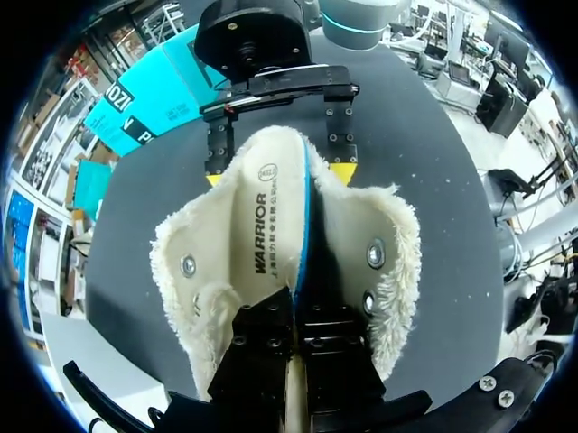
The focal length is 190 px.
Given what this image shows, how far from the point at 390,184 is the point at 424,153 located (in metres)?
0.07

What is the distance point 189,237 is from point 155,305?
0.16m

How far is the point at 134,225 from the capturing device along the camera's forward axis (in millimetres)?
203

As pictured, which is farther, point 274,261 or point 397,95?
point 397,95

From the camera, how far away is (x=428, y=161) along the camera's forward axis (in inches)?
6.32

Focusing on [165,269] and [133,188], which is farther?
[133,188]

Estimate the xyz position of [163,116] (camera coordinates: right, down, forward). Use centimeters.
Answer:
(-22.4, -18.1, 23.3)

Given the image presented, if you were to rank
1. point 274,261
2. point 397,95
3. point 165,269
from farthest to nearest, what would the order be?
point 397,95 → point 274,261 → point 165,269

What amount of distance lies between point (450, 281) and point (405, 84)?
301 mm

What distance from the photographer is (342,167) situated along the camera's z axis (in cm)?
12.9

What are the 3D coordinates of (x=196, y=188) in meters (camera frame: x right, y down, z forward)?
(-0.113, -0.038, 0.197)

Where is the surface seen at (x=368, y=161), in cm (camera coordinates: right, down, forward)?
(7.3, -6.0, 17.1)

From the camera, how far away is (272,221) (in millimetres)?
109

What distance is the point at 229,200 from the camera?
0.11m

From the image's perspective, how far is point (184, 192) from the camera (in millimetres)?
199

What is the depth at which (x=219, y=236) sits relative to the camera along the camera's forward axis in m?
0.10

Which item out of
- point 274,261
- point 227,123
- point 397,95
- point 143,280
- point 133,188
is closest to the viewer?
point 274,261

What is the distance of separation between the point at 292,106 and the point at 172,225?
218 mm

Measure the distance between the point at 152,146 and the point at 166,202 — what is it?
0.549 feet

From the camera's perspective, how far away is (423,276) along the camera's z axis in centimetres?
12.6

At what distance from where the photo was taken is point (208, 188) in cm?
19.4

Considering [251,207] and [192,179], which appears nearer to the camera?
[251,207]
